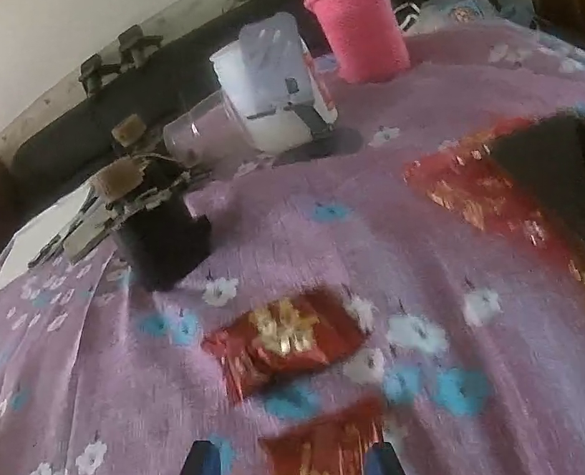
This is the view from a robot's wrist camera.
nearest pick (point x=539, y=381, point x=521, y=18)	point x=539, y=381
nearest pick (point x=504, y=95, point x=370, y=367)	point x=370, y=367
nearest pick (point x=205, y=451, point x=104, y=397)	point x=205, y=451
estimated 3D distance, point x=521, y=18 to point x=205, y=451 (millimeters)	1404
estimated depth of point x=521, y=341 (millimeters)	154
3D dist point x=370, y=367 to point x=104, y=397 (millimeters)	167
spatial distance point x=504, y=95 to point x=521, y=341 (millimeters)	226
